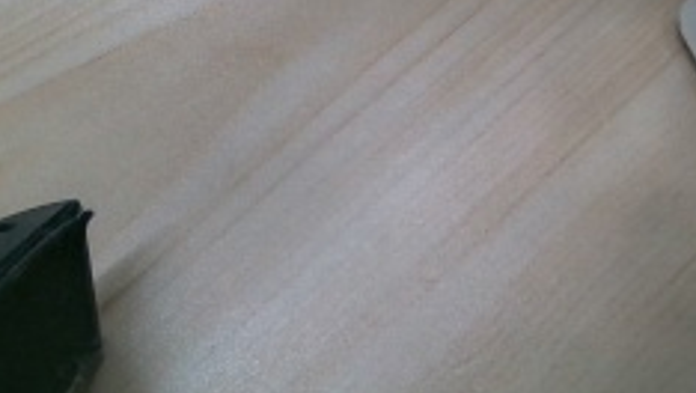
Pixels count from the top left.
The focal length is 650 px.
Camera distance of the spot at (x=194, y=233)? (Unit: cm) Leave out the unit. 10.7
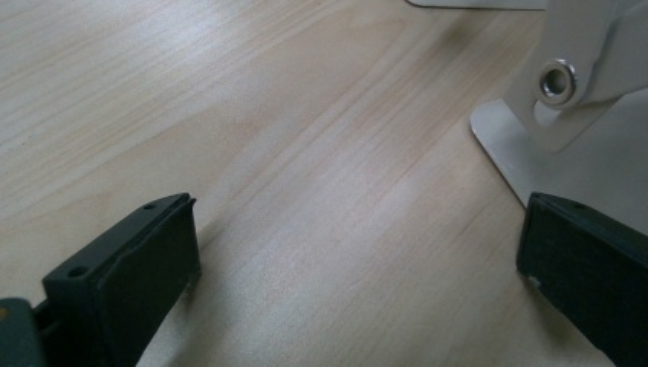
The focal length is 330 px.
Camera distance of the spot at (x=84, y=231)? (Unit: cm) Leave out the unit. 10.4
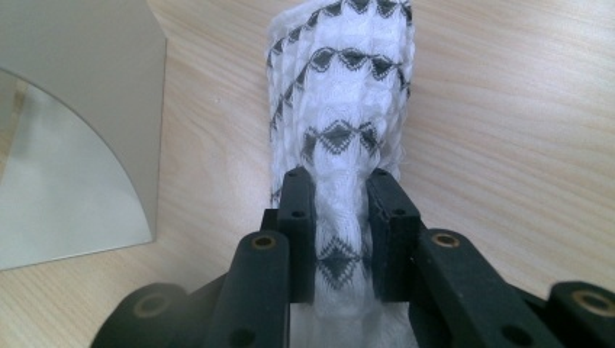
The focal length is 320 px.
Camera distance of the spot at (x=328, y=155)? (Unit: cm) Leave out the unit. 9.4
